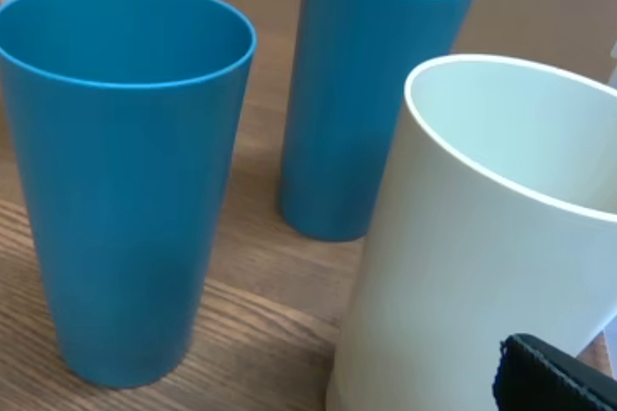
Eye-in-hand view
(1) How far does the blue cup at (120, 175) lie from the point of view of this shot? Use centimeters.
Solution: 17.3cm
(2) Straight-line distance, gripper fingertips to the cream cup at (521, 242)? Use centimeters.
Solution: 8.9cm
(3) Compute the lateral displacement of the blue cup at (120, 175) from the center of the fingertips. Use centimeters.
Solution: left 3.5cm
